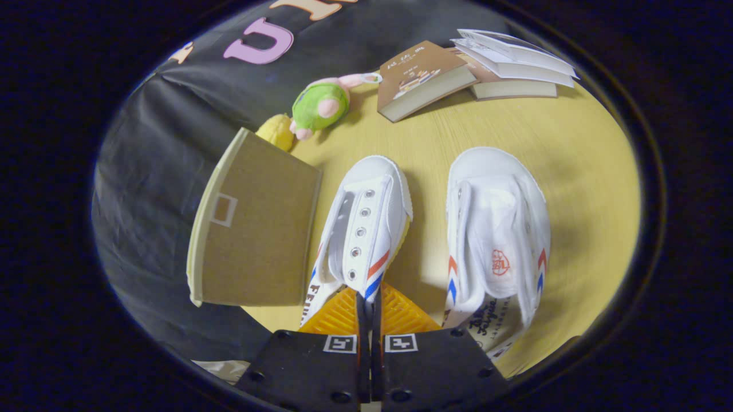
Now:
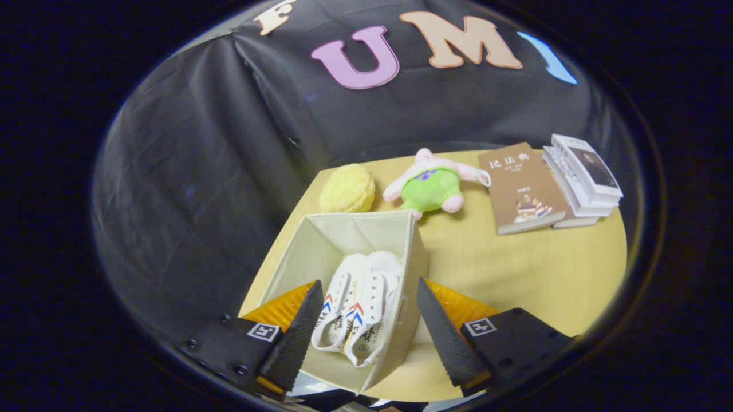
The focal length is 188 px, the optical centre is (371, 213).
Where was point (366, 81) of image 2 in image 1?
[275, 53]
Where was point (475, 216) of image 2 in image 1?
[371, 114]
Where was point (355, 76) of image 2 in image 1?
[264, 54]
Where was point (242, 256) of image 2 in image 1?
hidden
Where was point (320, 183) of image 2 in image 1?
hidden
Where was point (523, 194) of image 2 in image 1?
[408, 73]
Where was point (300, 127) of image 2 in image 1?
[243, 107]
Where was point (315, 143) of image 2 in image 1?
[260, 114]
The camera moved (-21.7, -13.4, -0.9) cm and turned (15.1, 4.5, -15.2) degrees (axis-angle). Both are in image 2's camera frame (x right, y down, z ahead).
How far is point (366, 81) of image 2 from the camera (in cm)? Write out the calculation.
Match in image 1: (275, 53)
Lens distortion: too large to triangulate
Estimated depth ≈ 55.1 cm
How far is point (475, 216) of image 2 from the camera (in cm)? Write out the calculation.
Match in image 1: (371, 114)
Lens distortion: too large to triangulate
Estimated depth ≈ 37.8 cm
